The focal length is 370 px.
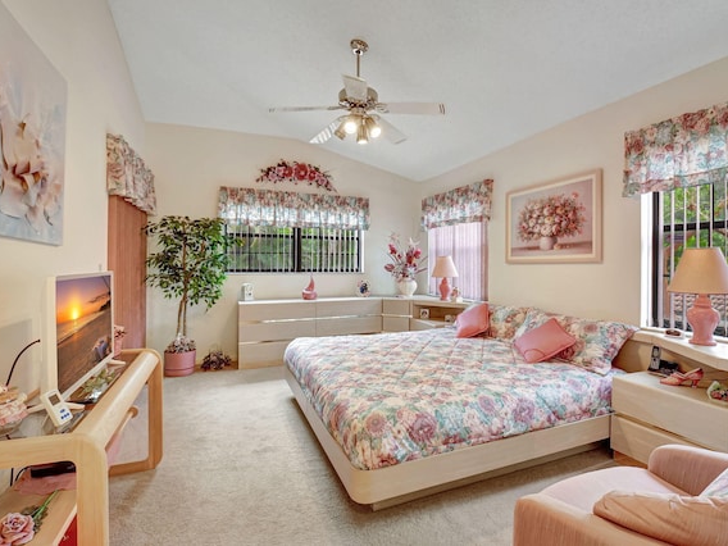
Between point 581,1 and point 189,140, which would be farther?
point 189,140

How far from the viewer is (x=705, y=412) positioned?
1958mm

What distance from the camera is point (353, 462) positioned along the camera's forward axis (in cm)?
185

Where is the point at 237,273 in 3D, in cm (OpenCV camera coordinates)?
(-168, 1, 507)

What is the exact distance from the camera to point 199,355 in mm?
4862

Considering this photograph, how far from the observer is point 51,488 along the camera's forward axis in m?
1.55

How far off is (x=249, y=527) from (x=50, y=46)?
9.06 ft

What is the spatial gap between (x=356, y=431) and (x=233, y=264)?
12.3 feet

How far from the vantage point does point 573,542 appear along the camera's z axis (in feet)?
3.48

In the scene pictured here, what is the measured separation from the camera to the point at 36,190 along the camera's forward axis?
190cm

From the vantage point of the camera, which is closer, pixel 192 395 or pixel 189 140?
pixel 192 395

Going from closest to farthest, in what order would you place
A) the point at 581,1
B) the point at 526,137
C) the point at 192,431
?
the point at 581,1 < the point at 192,431 < the point at 526,137

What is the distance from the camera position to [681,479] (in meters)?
1.44

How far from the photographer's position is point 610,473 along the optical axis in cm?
155

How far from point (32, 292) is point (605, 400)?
3392mm

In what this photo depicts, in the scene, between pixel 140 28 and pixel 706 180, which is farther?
pixel 140 28

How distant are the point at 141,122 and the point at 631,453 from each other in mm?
5603

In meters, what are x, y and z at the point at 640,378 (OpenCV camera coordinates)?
(1.85, 0.71, 2.39)

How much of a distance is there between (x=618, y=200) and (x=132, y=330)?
15.6 ft

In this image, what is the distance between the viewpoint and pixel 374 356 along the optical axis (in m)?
2.97

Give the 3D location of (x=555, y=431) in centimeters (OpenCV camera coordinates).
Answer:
(118, 97, 223)

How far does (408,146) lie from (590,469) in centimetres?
381

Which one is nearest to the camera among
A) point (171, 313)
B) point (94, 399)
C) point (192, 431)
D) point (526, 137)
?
point (94, 399)
